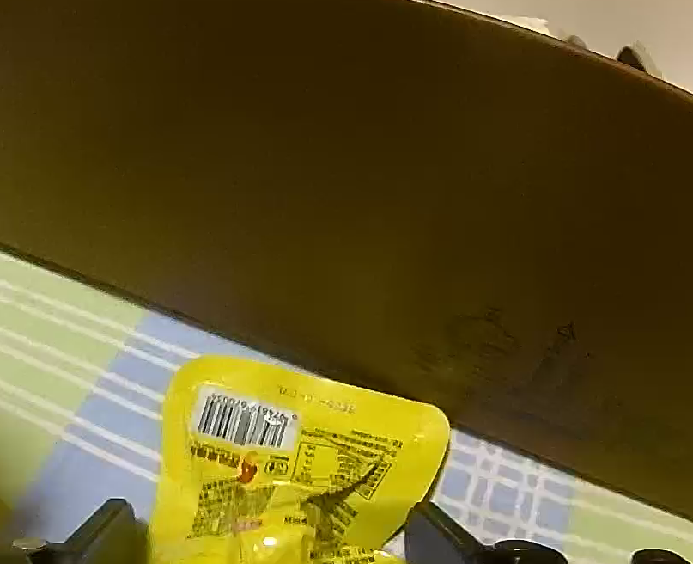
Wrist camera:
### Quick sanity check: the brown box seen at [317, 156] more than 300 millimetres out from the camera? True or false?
false

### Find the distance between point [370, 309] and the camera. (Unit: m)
0.162 metres

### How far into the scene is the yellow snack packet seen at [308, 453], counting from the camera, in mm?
145 millimetres

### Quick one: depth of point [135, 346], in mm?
194 millimetres

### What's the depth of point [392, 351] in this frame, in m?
0.169 metres

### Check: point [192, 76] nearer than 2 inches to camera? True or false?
false

